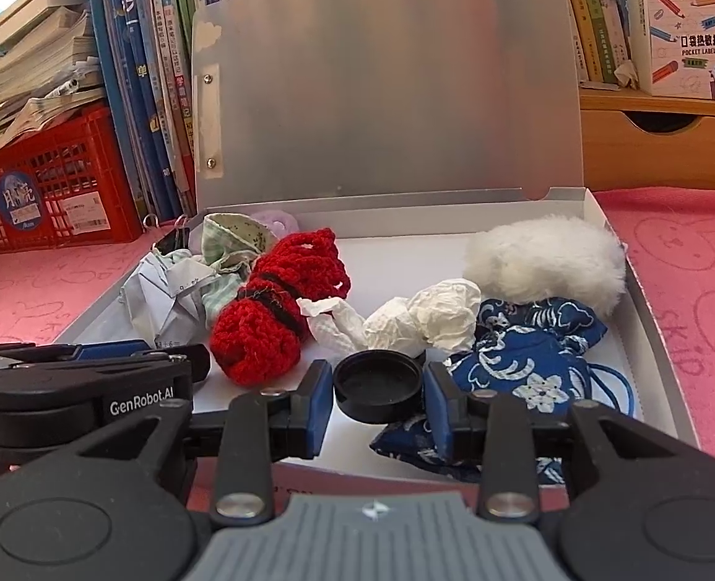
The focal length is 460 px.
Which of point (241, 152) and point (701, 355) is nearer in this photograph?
point (701, 355)

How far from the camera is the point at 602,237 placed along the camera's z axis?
0.656ft

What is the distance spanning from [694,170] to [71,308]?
20.78 inches

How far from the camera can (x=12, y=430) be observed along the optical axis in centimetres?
9.4

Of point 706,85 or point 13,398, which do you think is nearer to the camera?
point 13,398

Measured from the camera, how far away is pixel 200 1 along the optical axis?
338 mm

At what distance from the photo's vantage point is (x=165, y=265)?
254 millimetres

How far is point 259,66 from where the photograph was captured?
0.345 m

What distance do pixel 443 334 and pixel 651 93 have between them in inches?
11.38

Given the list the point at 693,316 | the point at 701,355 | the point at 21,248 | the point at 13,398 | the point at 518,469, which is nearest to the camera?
the point at 518,469

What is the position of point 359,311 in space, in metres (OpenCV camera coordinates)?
(0.001, 0.012, 0.258)

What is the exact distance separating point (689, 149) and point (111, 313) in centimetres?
44.9

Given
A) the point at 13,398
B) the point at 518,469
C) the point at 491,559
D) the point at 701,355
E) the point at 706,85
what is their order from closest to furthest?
the point at 491,559 → the point at 518,469 → the point at 13,398 → the point at 701,355 → the point at 706,85

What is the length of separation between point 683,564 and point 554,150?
30.8cm

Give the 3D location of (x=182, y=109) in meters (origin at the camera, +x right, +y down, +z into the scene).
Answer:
(-0.164, -0.165, 0.383)

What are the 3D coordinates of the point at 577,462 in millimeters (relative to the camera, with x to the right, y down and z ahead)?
(41, 33, 76)

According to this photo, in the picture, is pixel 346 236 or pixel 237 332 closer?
pixel 237 332

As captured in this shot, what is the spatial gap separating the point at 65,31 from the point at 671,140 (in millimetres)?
559

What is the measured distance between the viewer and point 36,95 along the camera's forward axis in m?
0.336

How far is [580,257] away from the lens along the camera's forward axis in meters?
0.193

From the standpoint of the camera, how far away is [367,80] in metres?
0.330

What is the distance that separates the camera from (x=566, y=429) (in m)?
0.084

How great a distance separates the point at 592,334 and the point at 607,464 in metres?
0.129
